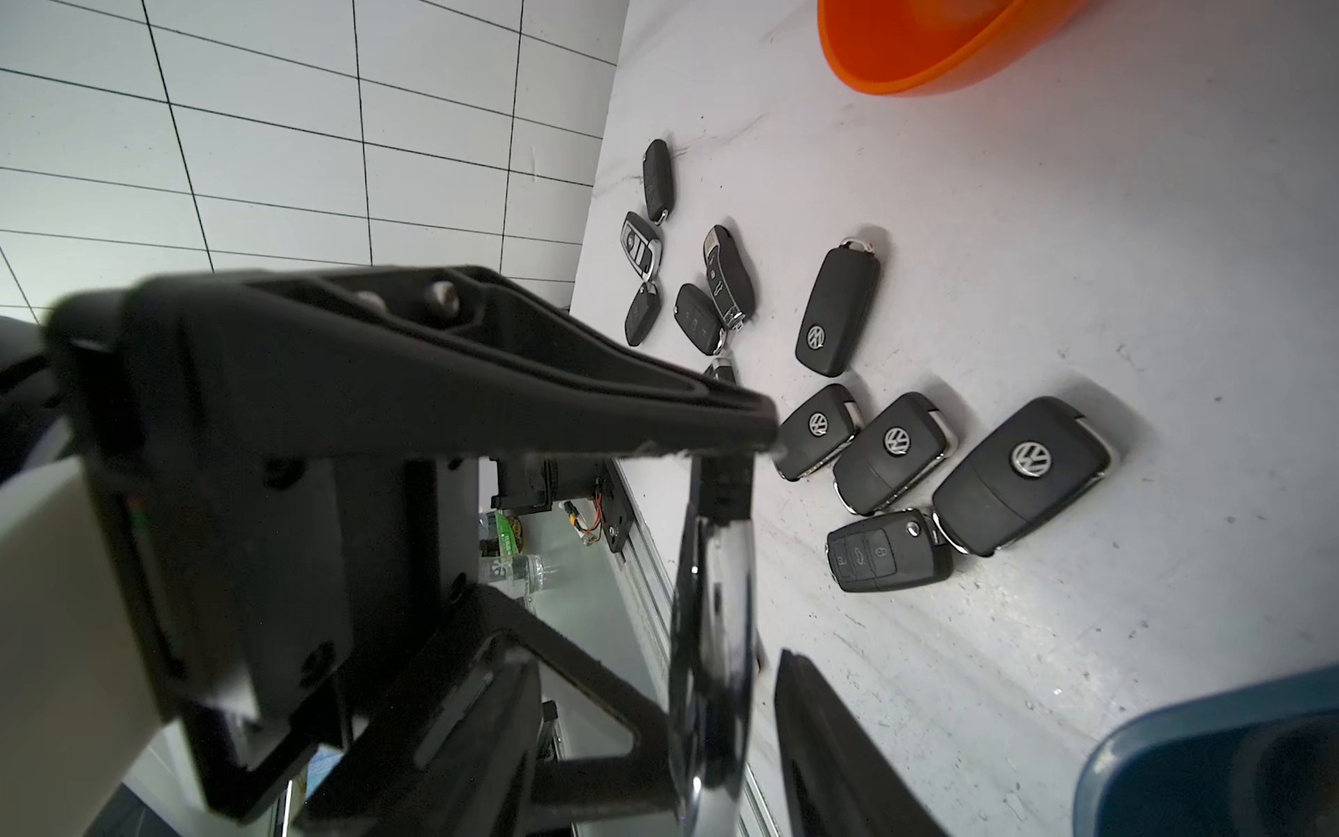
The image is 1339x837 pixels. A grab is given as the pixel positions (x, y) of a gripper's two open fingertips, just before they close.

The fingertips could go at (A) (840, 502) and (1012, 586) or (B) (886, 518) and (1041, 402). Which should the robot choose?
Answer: A

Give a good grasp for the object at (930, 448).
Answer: [[895, 391], [1023, 565]]

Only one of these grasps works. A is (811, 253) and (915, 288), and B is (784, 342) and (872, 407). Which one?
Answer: A

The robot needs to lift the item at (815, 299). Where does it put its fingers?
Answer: [[798, 291], [902, 329]]

